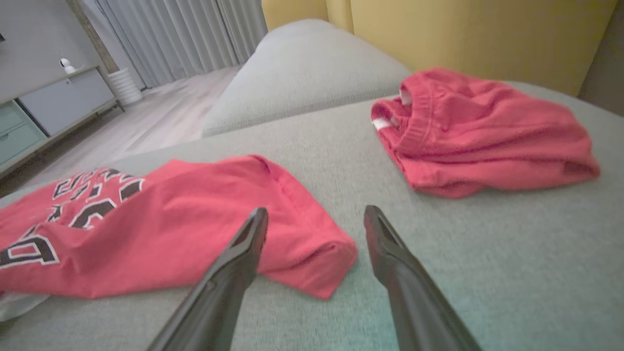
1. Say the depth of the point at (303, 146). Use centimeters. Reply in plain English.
Estimated at 28.0 centimeters.
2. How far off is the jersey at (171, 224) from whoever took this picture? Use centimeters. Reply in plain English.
I'd say 17.6 centimeters.
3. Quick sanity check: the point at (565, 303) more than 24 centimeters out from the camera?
No
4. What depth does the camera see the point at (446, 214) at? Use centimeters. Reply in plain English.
About 17.0 centimeters.
